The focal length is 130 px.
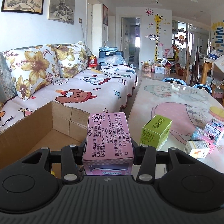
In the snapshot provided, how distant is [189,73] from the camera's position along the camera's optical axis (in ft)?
6.79

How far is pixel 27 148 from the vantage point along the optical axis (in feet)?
0.84

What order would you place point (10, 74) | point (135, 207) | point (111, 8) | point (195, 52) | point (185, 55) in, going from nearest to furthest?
point (135, 207), point (10, 74), point (195, 52), point (185, 55), point (111, 8)

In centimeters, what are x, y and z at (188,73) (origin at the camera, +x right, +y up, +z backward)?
(151.5, 74.9, -211.7)

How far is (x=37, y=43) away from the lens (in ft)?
3.22

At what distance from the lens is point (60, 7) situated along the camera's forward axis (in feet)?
3.46

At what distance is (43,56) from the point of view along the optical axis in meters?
0.78

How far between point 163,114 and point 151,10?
408.9 centimetres

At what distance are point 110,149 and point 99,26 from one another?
2963mm

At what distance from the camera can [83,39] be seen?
1.80 meters

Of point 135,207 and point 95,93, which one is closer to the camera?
point 135,207

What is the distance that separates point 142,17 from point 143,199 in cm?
433.0

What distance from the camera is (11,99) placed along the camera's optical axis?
0.66m

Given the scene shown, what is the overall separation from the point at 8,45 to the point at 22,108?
62.6 cm

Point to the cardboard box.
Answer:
(30,131)

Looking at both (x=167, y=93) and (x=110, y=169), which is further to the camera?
(x=167, y=93)

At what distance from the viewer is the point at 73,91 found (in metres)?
0.90

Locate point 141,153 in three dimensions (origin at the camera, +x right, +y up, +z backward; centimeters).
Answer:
(2.5, -3.4, -10.1)

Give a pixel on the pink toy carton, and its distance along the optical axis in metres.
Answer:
(107, 136), 0.117 metres
